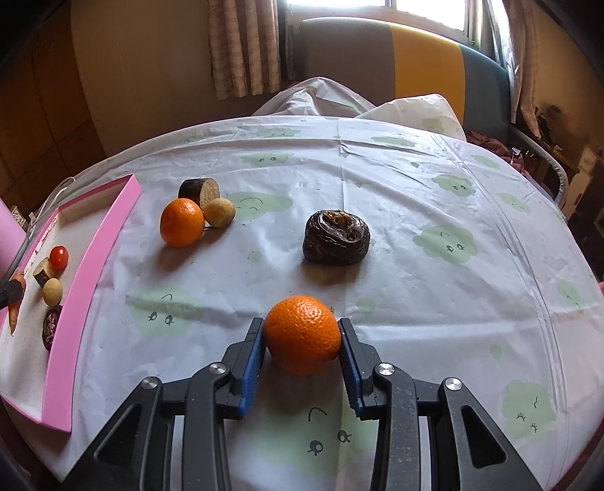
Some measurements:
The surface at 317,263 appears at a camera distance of 15.8 centimeters.
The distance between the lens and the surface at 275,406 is 10.0 centimeters.
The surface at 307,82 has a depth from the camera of 57.2 centimeters.
